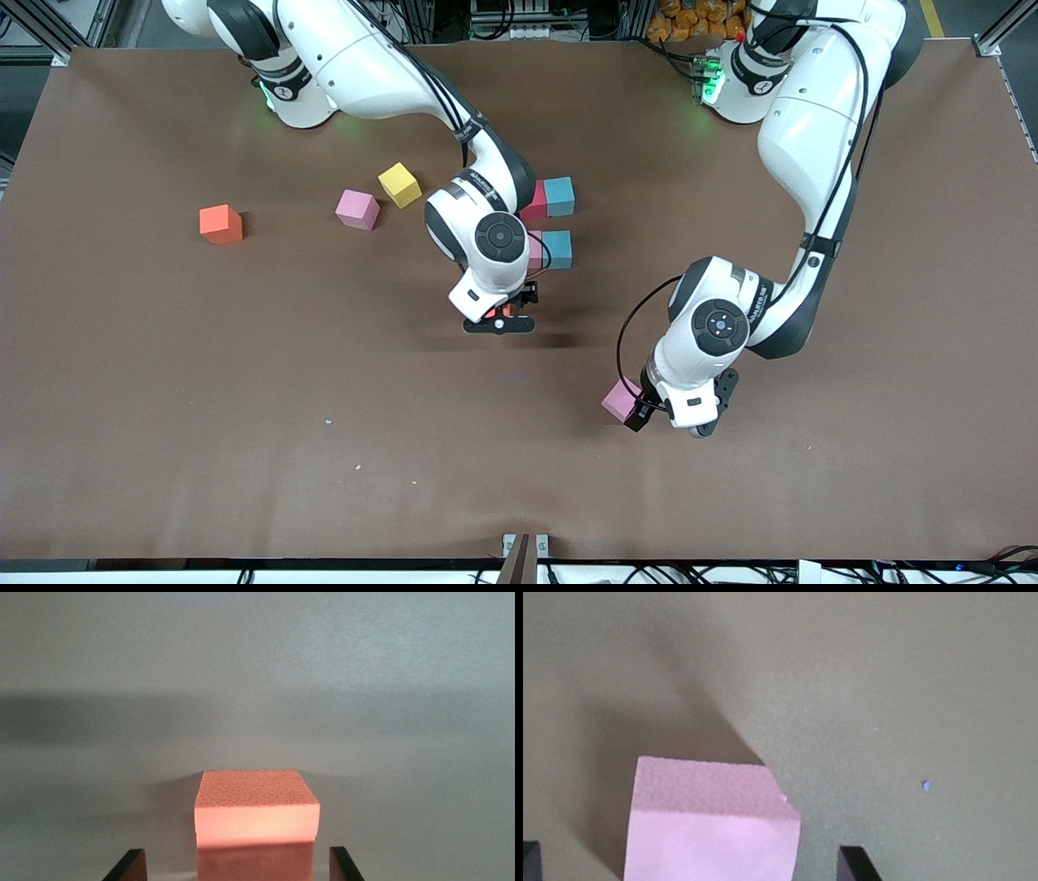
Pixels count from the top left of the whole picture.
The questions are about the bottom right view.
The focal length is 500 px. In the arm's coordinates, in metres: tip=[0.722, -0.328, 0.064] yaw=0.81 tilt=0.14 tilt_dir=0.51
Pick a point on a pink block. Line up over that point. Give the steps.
Pink block: at (712, 871)
Where the gripper would land: (687, 856)
Error right in the picture ≈ 0.008 m
Error up in the picture ≈ -0.006 m
Picture right, in the arm's axes = (cos(yaw), sin(yaw)) = (cos(0.81), sin(0.81)) = (0.689, 0.724)
Picture up, in the arm's axes = (-sin(yaw), cos(yaw)) = (-0.724, 0.689)
Move = error right · picture right + error up · picture up = 0.008 · (0.689, 0.724) + (-0.006) · (-0.724, 0.689) = (0.010, 0.002) m
Target = tip + move = (0.722, -0.328) + (0.010, 0.002) = (0.732, -0.326) m
Distance to move = √(0.010² + 0.002²) = 0.010 m
Lined up before moving (within 0.02 m)? 0.010 < 0.02, so yes
